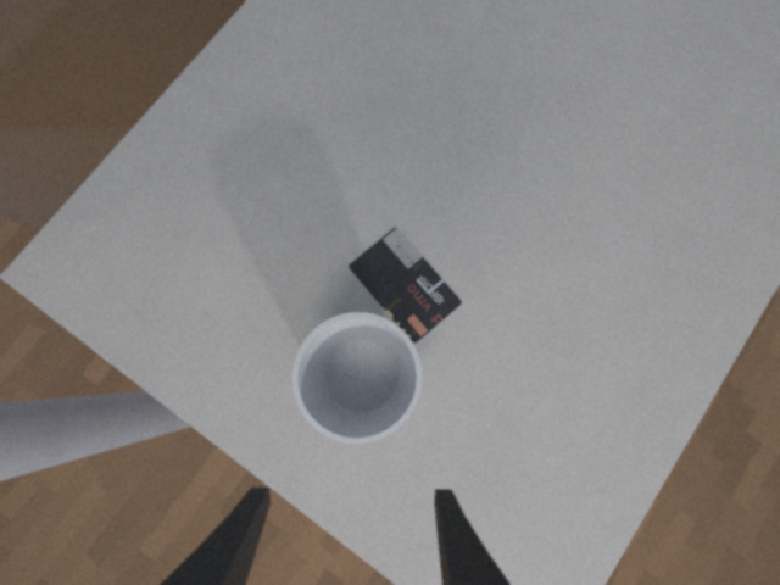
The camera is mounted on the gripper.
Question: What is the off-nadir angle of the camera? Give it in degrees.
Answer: 10

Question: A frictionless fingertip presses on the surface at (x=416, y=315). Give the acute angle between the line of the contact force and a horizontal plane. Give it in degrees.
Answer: 90

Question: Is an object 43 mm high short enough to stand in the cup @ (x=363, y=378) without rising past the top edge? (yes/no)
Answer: Yes

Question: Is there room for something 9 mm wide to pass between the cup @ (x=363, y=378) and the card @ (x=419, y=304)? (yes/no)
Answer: Yes

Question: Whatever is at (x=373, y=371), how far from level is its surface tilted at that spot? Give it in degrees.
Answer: 0

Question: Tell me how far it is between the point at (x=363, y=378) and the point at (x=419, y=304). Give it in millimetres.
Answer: 76

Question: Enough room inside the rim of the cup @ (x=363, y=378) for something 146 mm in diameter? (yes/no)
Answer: No

